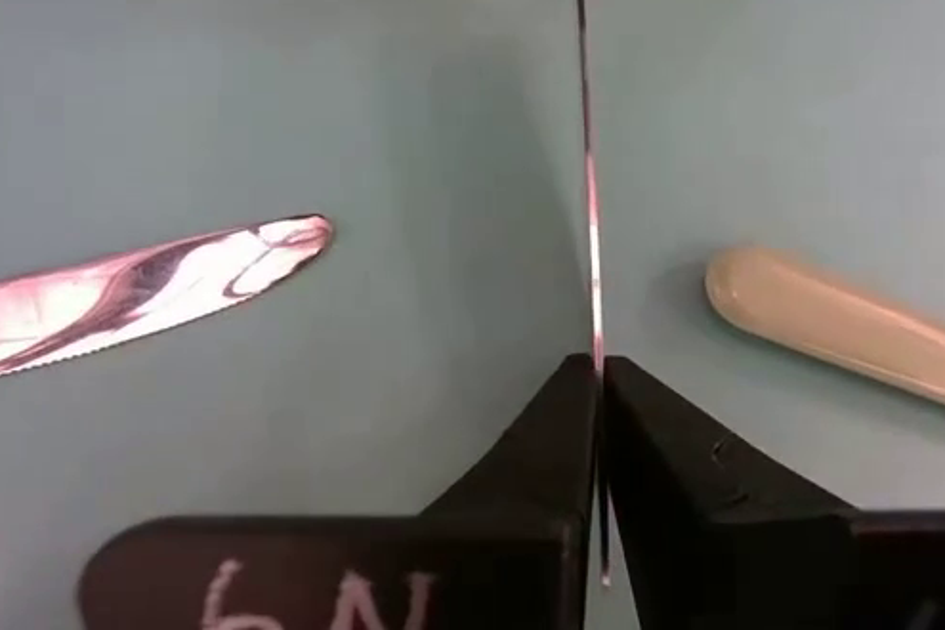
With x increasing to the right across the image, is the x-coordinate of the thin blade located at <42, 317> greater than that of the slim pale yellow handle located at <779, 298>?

no

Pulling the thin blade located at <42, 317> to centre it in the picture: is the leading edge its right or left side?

right

